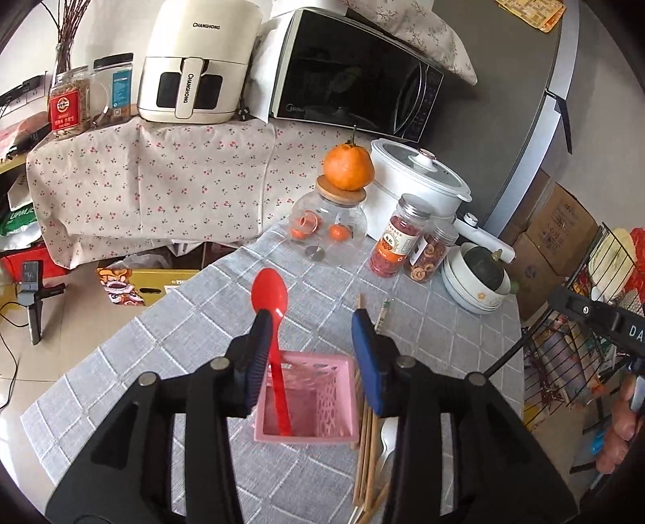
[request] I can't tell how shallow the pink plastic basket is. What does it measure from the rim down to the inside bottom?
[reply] 3.7 in.
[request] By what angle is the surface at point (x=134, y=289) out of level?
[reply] 90°.
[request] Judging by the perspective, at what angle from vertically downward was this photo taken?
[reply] 48°.
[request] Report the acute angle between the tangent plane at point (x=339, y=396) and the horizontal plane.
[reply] 89°.
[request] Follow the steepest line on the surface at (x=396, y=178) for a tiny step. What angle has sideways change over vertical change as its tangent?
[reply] 3°.
